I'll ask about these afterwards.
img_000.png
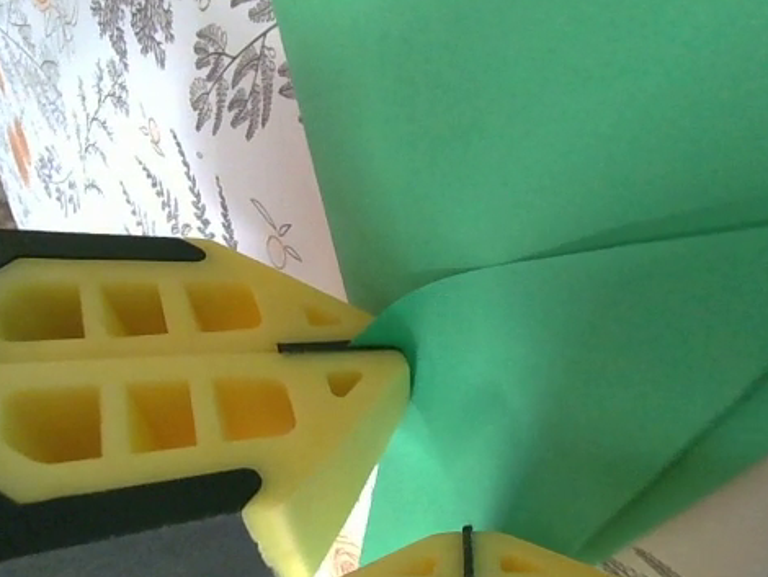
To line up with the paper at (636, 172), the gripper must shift right.
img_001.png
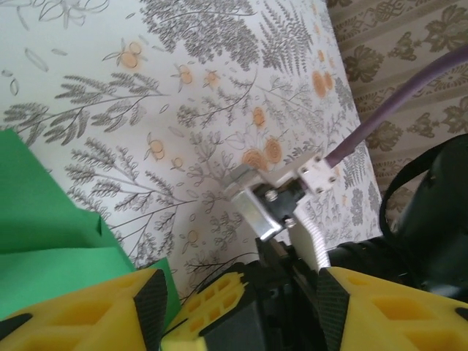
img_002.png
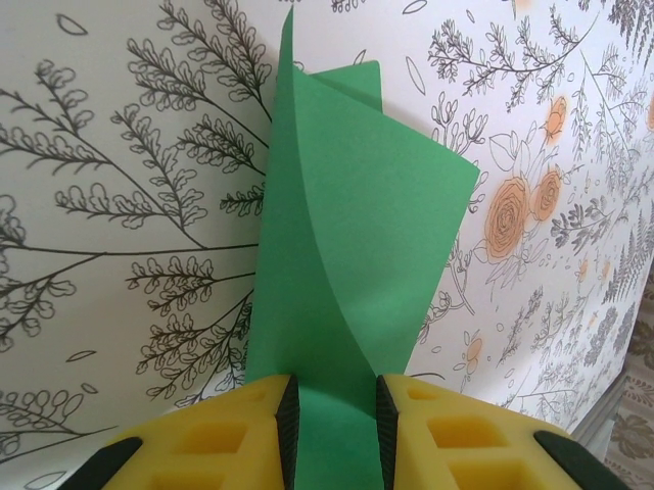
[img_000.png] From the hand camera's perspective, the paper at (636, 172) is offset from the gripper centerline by 2 inches up.
